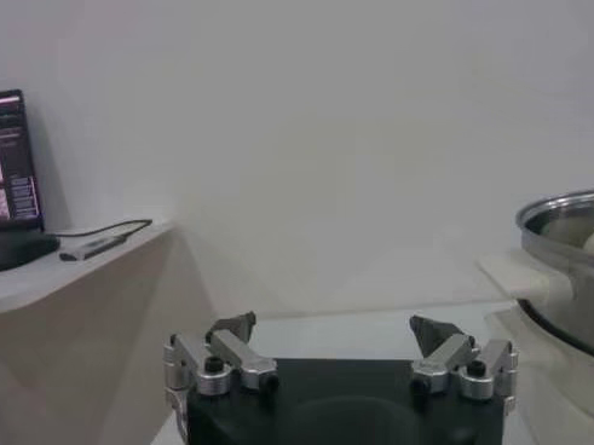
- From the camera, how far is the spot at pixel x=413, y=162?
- 652 millimetres from the camera.
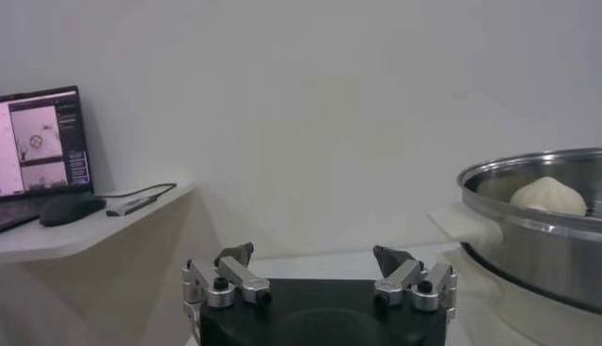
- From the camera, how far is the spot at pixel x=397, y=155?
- 669 millimetres from the camera.
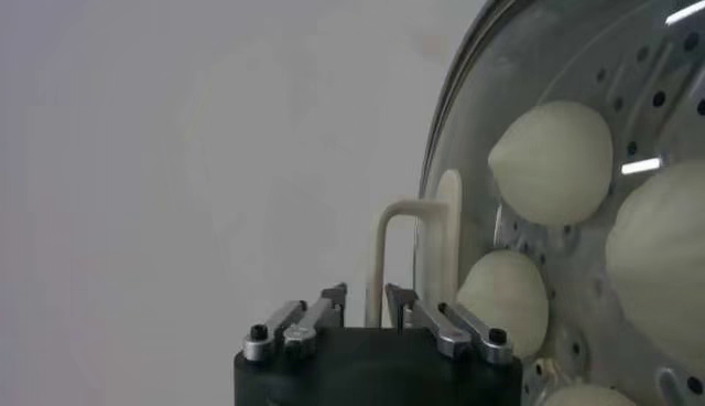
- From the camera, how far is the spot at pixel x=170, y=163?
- 537 millimetres from the camera.
